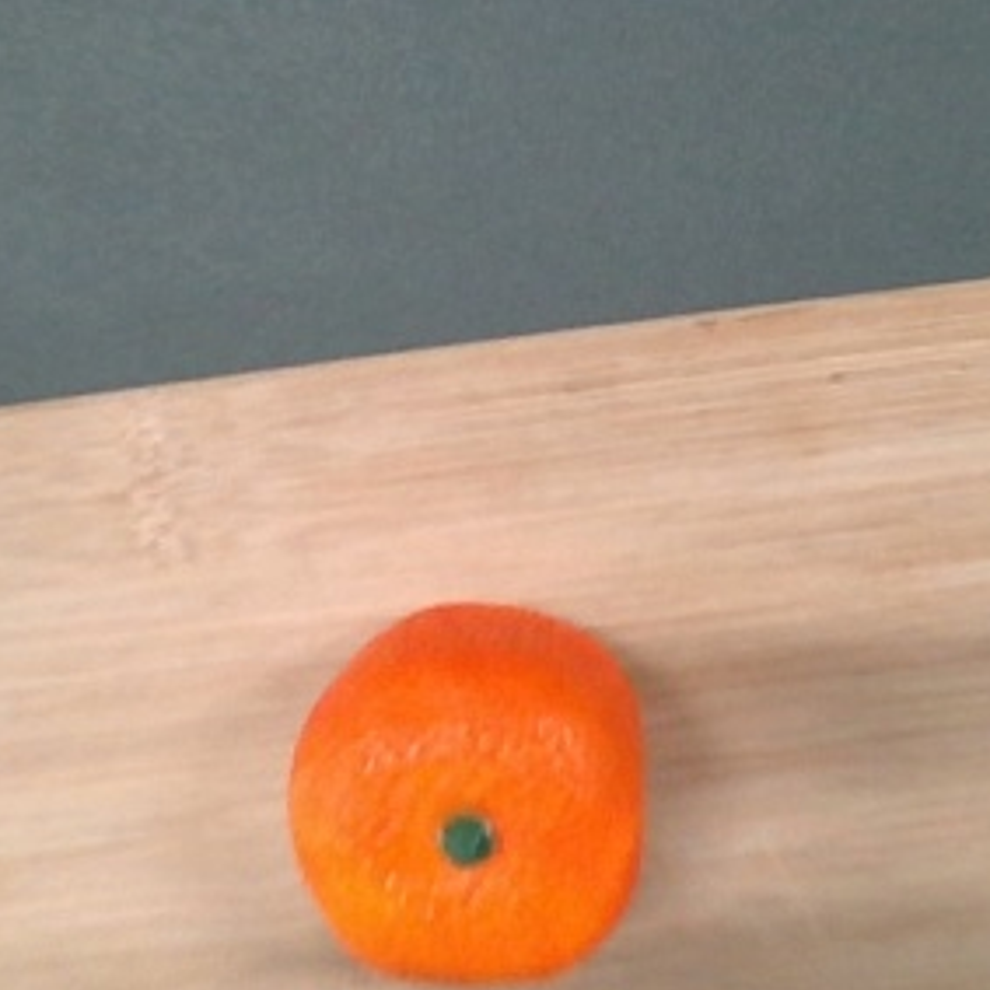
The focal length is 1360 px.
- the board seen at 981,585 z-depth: 27 centimetres.
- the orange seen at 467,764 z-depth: 22 centimetres.
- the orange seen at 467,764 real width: 6 centimetres.
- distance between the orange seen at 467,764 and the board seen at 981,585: 11 centimetres.
